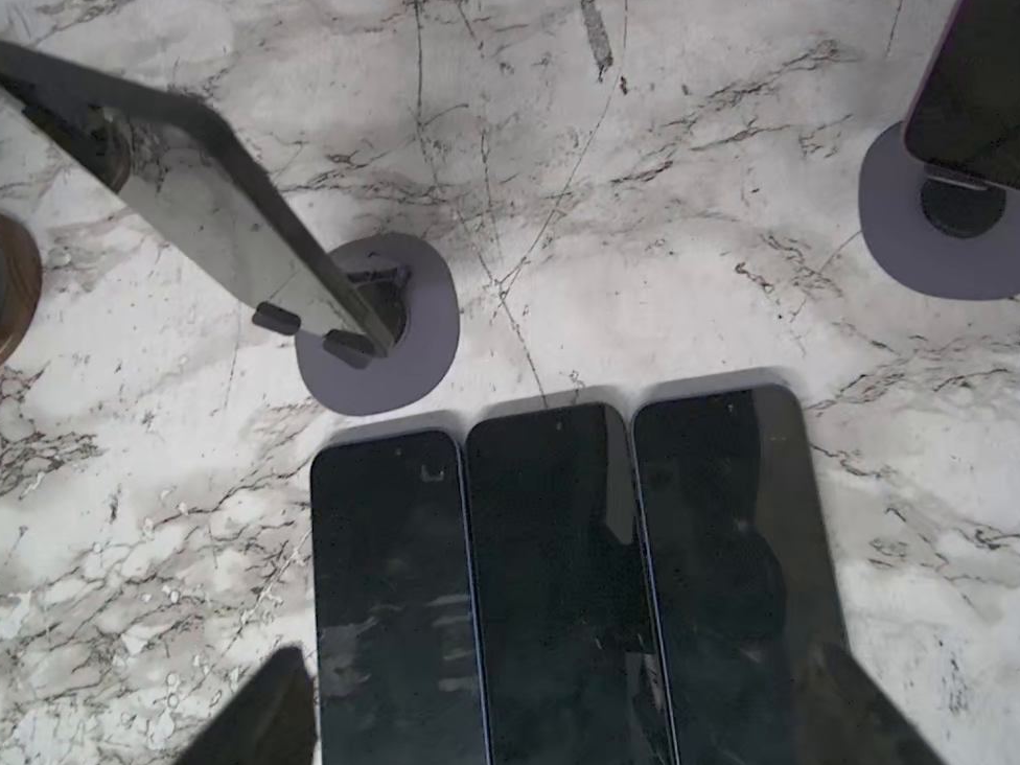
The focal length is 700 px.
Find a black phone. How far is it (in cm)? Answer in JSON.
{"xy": [555, 522], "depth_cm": 29.4}
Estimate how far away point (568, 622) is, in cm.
28.3
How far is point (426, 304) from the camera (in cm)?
33.7
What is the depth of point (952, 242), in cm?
30.5
